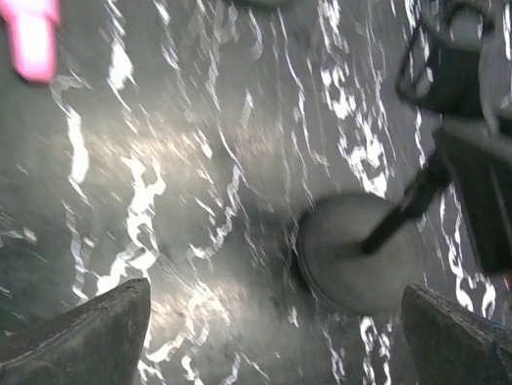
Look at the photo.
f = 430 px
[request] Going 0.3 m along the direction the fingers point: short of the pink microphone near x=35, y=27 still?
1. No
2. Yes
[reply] 1
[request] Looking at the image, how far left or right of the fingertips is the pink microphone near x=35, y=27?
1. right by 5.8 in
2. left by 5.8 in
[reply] 2
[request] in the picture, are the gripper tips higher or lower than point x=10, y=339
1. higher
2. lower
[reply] 1
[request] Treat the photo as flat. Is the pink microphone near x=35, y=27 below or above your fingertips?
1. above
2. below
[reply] 1
